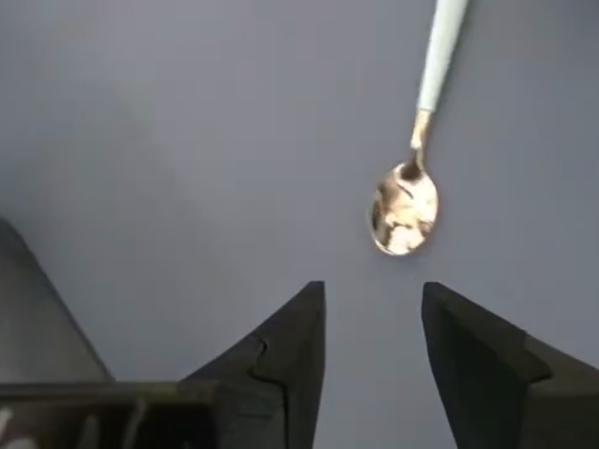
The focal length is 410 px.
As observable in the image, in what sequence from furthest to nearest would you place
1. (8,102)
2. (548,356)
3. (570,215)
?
1. (8,102)
2. (570,215)
3. (548,356)

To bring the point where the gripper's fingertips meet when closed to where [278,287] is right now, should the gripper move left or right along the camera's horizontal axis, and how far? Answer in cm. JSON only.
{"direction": "left", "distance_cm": 3.0}

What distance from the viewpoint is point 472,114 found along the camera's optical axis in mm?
191

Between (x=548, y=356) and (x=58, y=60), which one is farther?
(x=58, y=60)

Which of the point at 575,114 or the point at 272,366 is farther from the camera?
the point at 575,114

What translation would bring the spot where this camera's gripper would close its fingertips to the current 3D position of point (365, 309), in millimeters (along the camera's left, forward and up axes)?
(-10, 78, -20)

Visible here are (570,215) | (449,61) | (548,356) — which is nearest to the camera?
(548,356)

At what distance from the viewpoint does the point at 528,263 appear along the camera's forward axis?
17.6 centimetres

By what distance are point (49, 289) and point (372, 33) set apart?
210 millimetres

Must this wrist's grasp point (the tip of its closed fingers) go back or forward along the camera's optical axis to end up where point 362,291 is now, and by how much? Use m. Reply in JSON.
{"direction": "forward", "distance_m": 0.080}

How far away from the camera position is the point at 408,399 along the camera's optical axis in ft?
0.58

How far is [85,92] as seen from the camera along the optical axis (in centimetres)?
23.2

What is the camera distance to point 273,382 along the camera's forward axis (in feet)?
0.19

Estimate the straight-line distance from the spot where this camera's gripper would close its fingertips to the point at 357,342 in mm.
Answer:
84

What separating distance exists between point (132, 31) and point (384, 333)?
0.21 meters

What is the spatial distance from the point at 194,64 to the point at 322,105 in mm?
74

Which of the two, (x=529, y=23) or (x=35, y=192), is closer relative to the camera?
(x=529, y=23)

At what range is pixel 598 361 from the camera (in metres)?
0.16

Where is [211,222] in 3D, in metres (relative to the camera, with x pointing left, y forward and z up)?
(0.043, 0.207, 0.001)

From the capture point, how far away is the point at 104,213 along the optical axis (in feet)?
0.71

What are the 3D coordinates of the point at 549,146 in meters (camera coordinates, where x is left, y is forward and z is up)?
(-0.120, 0.182, 0.037)

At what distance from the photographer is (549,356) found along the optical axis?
2.44 inches

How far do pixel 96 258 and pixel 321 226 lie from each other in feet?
0.38

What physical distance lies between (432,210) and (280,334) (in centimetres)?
13.2

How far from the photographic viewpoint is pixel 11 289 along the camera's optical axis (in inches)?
8.18

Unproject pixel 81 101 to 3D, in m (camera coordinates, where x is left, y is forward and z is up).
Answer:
(0.117, 0.231, 0.067)

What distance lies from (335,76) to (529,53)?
98mm
